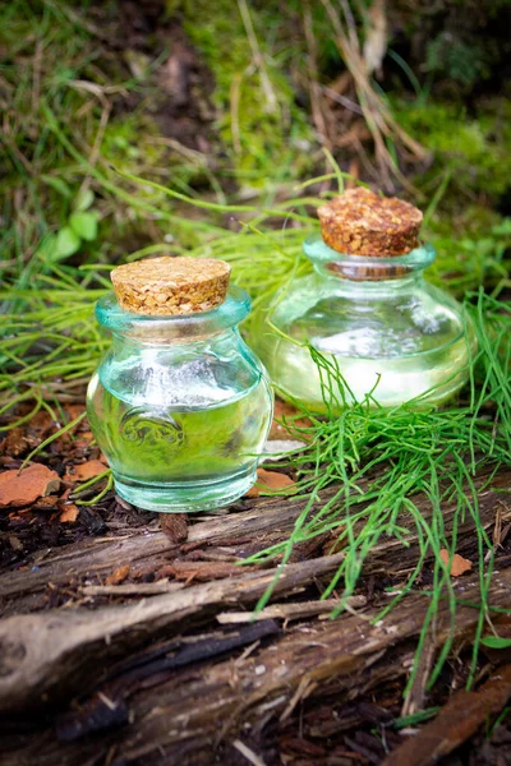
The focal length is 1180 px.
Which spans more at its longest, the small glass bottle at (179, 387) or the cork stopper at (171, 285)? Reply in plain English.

The small glass bottle comes out bigger.

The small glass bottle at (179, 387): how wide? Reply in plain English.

My estimate is 6.5 centimetres.

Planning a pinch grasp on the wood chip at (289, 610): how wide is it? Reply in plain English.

About 0.5 centimetres, judging by the image.

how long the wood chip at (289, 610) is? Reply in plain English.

It measures roughly 4.9 centimetres.

